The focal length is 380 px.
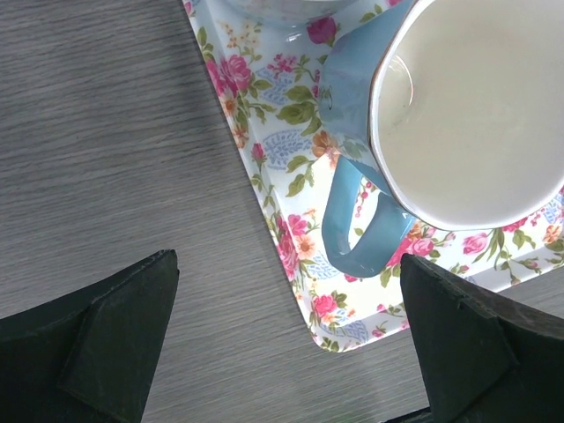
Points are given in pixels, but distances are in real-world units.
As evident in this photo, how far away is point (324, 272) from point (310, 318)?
0.105ft

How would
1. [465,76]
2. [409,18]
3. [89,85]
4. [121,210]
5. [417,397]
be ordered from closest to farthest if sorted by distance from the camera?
[409,18]
[465,76]
[89,85]
[121,210]
[417,397]

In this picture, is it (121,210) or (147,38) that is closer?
(147,38)

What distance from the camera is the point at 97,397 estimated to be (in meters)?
0.090

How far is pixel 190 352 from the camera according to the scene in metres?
0.267

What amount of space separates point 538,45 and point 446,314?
0.320 ft

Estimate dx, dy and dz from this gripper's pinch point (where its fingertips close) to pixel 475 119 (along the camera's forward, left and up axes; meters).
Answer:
(0.001, -0.076, 0.056)

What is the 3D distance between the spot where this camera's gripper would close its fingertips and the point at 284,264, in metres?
0.088

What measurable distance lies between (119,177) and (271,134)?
0.091m

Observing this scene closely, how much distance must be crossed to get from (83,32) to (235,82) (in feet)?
0.261

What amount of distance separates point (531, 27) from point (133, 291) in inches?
6.03

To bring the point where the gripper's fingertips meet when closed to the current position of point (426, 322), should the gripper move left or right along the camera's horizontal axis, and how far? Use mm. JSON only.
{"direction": "right", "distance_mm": 44}

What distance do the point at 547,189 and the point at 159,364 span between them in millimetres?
253

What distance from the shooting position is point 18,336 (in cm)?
6.8

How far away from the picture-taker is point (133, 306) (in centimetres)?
11.0

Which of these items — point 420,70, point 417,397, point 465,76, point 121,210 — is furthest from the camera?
point 417,397

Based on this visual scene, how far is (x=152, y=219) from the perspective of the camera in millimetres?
232

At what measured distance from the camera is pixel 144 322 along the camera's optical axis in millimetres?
118

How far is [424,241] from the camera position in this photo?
0.262 m

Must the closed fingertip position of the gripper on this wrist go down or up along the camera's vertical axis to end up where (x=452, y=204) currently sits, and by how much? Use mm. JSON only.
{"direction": "up", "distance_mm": 21}

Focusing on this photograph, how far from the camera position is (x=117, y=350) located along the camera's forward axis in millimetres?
100

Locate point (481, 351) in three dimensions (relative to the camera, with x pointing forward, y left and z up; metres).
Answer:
(0.084, -0.045, -0.032)

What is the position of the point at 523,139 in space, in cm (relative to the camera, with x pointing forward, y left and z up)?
(13.5, -8.8, 2.6)

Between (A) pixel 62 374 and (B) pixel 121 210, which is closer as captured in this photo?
(A) pixel 62 374

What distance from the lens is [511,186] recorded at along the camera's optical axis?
133mm

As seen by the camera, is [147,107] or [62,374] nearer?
[62,374]

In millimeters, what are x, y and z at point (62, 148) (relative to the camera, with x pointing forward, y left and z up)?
(212, 121, 35)
